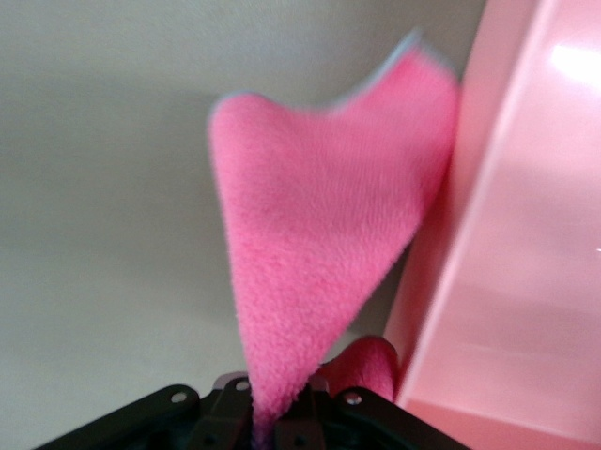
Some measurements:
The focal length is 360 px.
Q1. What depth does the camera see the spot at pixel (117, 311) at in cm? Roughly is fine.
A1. 30 cm

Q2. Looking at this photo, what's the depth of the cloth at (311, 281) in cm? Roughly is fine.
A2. 13 cm

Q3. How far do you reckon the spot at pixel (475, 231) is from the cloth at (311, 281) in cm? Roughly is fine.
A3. 15 cm

